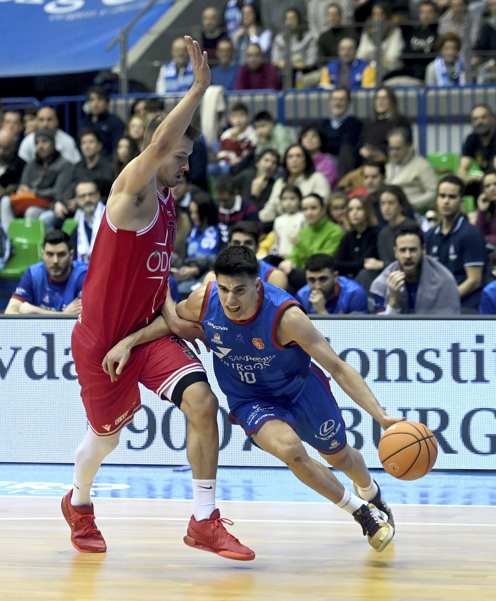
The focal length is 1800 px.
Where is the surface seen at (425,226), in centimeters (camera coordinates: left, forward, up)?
(-162, 1649, 68)

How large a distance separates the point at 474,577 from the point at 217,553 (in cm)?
119

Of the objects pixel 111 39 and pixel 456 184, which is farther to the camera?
pixel 111 39

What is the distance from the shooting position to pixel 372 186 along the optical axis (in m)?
16.9

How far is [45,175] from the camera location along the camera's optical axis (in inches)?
792

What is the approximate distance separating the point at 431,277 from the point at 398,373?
1.05 m

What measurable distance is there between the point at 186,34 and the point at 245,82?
3.41 meters

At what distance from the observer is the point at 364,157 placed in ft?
60.4

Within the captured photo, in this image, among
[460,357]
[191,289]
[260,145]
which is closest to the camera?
[460,357]

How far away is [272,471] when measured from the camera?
1316cm

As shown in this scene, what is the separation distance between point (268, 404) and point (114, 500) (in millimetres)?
2841

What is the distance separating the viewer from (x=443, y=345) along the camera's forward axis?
12.8 meters

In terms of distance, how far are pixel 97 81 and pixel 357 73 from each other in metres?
4.45

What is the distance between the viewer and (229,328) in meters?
8.63

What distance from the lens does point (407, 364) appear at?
12820 mm

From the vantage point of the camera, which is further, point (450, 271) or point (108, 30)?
point (108, 30)

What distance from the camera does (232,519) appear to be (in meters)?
10.4

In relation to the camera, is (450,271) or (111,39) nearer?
(450,271)

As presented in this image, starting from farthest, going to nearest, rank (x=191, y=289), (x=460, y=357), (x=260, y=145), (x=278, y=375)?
1. (x=260, y=145)
2. (x=191, y=289)
3. (x=460, y=357)
4. (x=278, y=375)

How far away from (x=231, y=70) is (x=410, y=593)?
15498mm

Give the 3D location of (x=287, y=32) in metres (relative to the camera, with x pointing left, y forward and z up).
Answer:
(-0.48, 22.01, 3.28)

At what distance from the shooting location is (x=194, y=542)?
8286mm

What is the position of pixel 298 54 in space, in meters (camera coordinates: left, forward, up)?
(-0.63, 22.55, 3.08)
